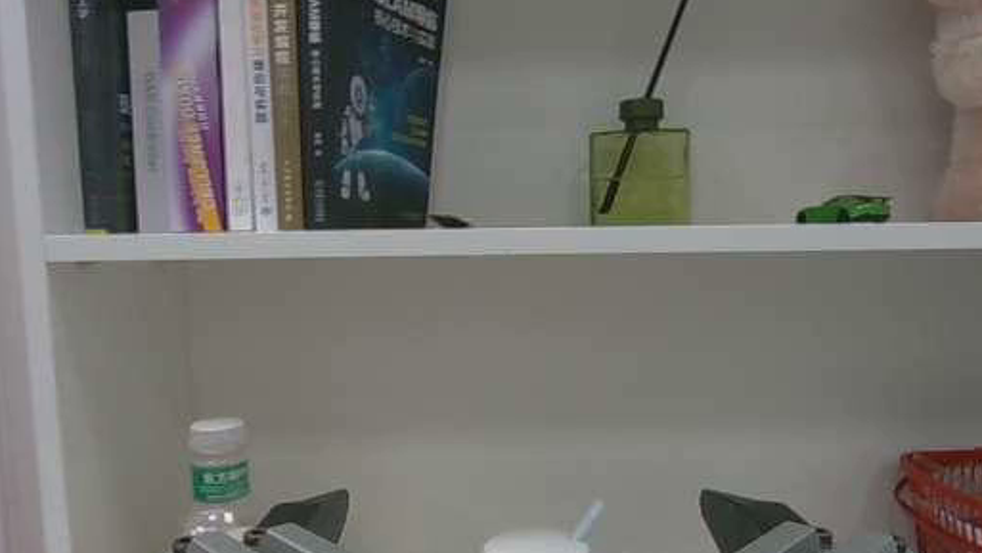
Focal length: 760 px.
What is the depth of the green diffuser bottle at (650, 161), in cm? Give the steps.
Real size ≈ 8.7 cm
Edges: (590, 161), (688, 161)
Apparent size = 688 - 590 = 98 px
Depth = focal length × real size / apparent size = 760 × 8.7 / 98 = 67.5 cm
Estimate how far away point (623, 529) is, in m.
0.79
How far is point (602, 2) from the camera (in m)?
0.72
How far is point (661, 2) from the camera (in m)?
0.72
